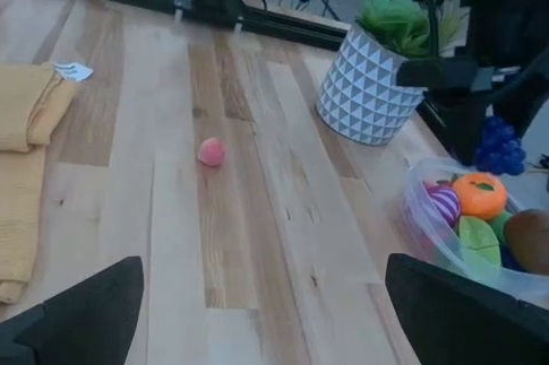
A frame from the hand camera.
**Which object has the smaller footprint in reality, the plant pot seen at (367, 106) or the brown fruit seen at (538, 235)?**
The brown fruit

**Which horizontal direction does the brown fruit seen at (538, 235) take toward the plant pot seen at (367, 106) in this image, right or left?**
Left

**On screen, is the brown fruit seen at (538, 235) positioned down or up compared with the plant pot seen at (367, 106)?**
Down

